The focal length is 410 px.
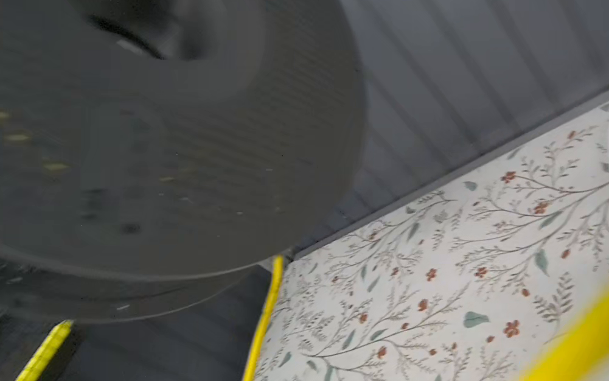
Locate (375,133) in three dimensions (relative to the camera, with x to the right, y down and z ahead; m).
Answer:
(0.108, -0.077, 0.618)

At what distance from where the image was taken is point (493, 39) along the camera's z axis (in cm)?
46.7

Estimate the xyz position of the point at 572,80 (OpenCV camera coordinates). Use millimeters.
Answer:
(320, -123, 463)

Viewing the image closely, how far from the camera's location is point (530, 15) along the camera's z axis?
43.7 cm

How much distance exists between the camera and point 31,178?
0.117 metres

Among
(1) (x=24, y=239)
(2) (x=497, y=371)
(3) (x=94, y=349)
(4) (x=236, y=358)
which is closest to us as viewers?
(1) (x=24, y=239)

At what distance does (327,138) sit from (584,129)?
1.272 ft

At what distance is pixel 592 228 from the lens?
0.340 metres

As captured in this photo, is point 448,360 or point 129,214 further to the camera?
point 448,360

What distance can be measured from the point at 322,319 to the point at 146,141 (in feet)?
1.754

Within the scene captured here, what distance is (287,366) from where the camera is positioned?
62.7 cm

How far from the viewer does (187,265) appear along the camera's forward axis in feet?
0.412

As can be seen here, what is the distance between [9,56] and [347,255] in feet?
1.918

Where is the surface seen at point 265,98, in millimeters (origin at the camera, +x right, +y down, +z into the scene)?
(-13, -32, 168)

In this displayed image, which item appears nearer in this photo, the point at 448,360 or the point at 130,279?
the point at 130,279

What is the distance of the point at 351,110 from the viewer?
19.0cm

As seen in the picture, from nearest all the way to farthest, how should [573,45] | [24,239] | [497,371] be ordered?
1. [24,239]
2. [497,371]
3. [573,45]

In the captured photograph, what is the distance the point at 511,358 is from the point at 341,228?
1.604 ft

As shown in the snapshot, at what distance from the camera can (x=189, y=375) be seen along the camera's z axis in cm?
71.4

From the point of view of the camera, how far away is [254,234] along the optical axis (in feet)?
0.463

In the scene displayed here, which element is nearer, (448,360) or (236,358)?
(448,360)

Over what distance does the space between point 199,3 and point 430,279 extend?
39.3 cm

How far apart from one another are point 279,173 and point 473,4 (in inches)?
15.70
